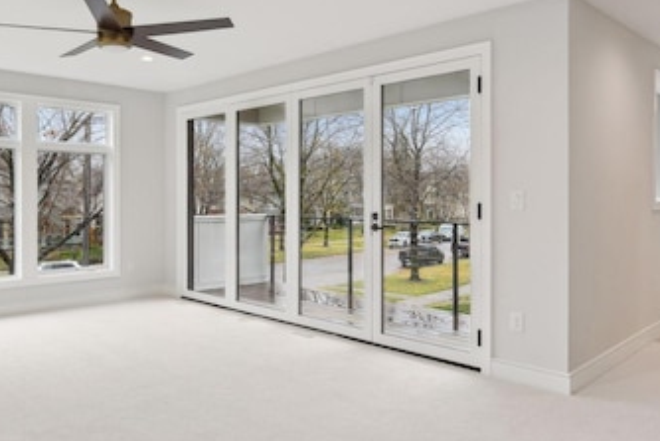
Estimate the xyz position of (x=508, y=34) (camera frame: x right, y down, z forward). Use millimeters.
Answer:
(1140, -1217, 4085)

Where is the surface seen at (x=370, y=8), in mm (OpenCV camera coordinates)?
(252, -1414, 4040)

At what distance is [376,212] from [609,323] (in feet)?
5.82

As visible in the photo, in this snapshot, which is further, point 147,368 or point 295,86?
point 295,86

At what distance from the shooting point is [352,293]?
17.8ft

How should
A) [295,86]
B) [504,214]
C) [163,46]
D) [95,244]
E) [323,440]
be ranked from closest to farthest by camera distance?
[323,440]
[163,46]
[504,214]
[295,86]
[95,244]

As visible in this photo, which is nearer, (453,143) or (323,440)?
(323,440)

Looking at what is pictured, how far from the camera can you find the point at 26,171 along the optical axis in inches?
224

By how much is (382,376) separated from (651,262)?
2.53 metres

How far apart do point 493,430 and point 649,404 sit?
3.66ft

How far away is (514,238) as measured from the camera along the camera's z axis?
4.13 metres

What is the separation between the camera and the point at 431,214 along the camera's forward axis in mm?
4671

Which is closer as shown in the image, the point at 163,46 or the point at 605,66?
the point at 163,46

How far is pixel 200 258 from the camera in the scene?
6735 mm

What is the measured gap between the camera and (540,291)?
402 cm

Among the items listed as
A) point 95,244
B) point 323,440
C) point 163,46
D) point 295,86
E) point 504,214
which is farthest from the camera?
point 95,244

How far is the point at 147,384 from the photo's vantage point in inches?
146

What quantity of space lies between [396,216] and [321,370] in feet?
4.51

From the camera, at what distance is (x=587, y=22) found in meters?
4.08

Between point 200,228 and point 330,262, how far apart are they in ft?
6.33

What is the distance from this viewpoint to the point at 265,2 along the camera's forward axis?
12.6 feet

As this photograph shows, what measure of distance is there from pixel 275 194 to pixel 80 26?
2348mm

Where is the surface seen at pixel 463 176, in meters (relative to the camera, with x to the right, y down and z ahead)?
(0.93, -0.32, 4.48)
